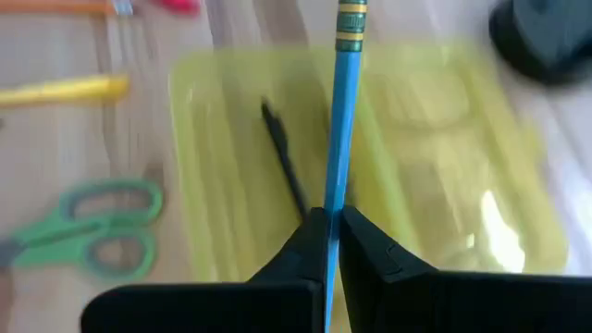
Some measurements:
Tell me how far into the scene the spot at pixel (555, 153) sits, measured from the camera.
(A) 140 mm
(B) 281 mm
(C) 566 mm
(B)

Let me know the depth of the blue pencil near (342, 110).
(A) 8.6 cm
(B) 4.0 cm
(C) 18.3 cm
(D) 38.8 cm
(A)

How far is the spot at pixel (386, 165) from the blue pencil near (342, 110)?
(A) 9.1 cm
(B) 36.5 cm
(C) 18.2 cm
(C)

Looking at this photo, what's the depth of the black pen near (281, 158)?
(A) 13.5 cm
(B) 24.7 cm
(B)

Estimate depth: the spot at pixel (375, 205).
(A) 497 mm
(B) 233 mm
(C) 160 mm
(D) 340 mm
(B)

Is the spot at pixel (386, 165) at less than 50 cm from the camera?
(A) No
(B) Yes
(B)

